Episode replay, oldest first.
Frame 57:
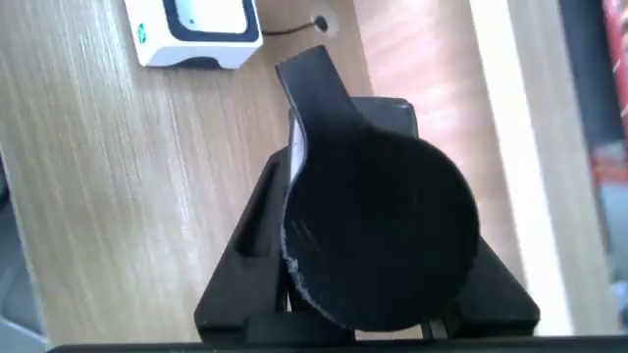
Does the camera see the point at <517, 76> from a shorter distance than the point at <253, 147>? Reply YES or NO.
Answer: YES
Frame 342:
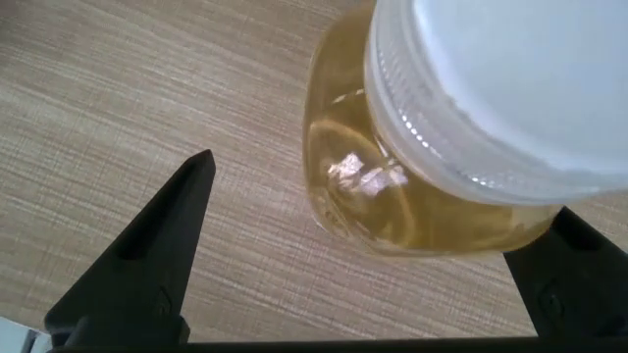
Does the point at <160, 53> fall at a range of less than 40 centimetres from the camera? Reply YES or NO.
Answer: YES
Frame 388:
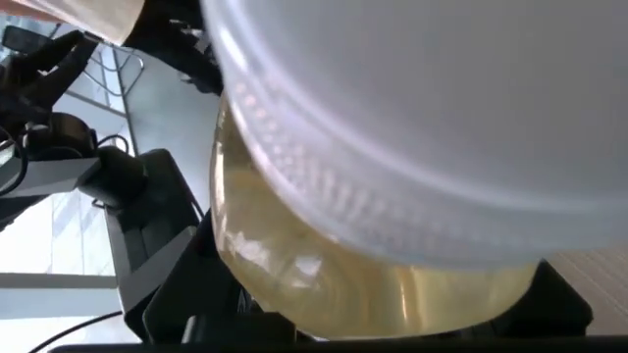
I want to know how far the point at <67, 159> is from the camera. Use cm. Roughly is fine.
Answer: approx. 46 centimetres
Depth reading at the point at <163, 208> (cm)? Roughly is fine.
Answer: approx. 54 centimetres
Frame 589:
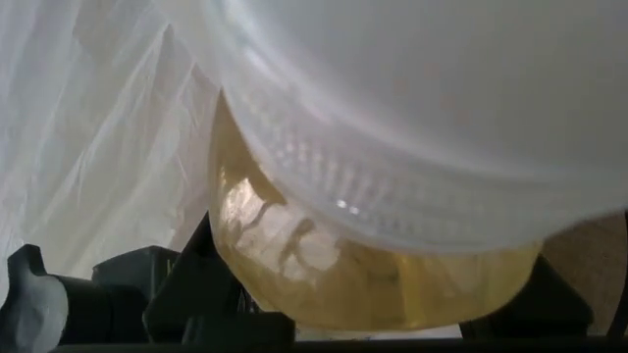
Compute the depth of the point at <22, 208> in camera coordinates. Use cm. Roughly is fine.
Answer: approx. 28 centimetres
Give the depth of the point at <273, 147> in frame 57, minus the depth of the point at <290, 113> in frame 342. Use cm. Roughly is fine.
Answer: 19 centimetres
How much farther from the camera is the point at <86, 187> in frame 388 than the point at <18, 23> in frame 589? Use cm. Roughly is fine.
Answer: 12 centimetres
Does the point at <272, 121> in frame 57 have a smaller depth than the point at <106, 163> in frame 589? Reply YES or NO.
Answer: NO
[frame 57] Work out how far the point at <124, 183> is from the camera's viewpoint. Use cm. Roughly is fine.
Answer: approx. 28 centimetres
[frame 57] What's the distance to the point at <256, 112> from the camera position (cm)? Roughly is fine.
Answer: approx. 38 centimetres
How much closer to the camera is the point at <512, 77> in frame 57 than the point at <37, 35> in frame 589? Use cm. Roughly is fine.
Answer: 15 centimetres
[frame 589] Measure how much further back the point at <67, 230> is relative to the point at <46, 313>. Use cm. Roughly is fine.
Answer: approx. 15 centimetres
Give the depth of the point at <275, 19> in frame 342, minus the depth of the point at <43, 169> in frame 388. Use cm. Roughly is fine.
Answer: -24 centimetres
